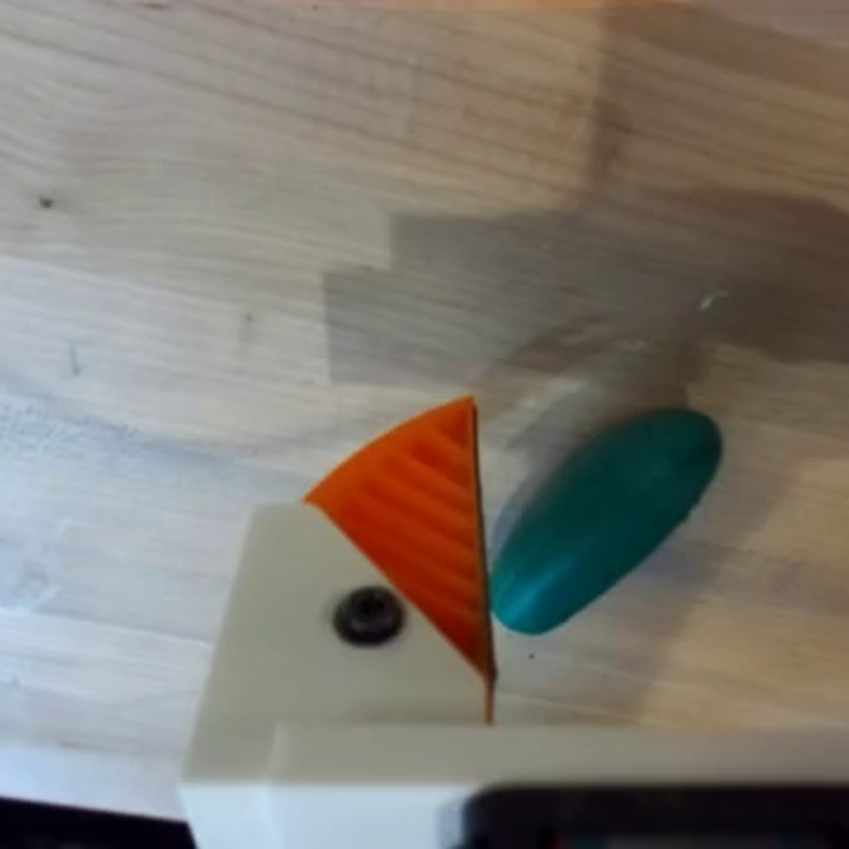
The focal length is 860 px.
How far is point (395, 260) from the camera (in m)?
0.206
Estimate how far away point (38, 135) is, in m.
0.192
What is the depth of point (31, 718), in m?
0.308
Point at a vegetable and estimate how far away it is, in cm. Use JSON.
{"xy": [607, 520], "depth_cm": 22.2}
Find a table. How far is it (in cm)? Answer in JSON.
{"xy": [83, 281], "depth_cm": 21.2}
